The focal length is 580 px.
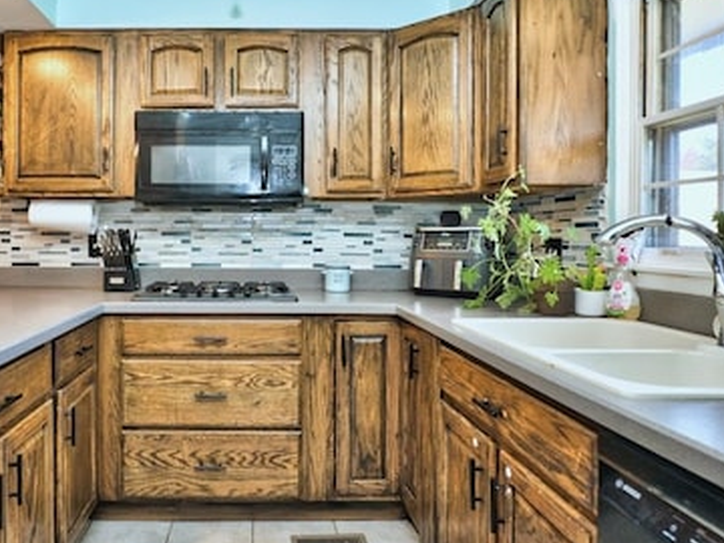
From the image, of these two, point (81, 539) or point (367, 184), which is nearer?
point (81, 539)

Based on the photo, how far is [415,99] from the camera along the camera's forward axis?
8.18 ft

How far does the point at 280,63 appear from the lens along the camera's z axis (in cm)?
248

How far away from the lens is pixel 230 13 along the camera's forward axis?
254 centimetres

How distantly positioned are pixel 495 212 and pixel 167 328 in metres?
1.32

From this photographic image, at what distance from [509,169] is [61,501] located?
1847mm

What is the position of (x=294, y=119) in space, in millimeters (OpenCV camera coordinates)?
(-296, -654, 2446)

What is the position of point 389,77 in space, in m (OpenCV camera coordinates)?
(0.11, -0.85, 2.55)

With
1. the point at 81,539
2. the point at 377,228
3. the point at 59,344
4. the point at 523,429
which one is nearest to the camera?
the point at 523,429

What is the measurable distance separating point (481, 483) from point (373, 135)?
1522 mm

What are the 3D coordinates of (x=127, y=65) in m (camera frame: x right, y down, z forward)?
(-1.03, -0.91, 2.36)

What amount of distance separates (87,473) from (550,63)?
2.17 metres

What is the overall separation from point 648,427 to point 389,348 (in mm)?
1426

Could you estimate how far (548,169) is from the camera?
2.12 meters

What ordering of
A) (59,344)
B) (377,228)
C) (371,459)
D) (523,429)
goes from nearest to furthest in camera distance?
(523,429), (59,344), (371,459), (377,228)

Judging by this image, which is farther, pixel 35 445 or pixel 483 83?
pixel 483 83

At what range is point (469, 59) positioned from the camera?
2.35 m

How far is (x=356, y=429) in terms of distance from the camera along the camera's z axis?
232 centimetres

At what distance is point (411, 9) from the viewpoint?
107 inches

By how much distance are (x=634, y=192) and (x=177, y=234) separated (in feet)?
6.11

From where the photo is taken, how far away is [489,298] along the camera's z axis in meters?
2.45

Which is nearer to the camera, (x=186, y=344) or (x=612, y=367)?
(x=612, y=367)

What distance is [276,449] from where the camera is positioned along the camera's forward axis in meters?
2.26
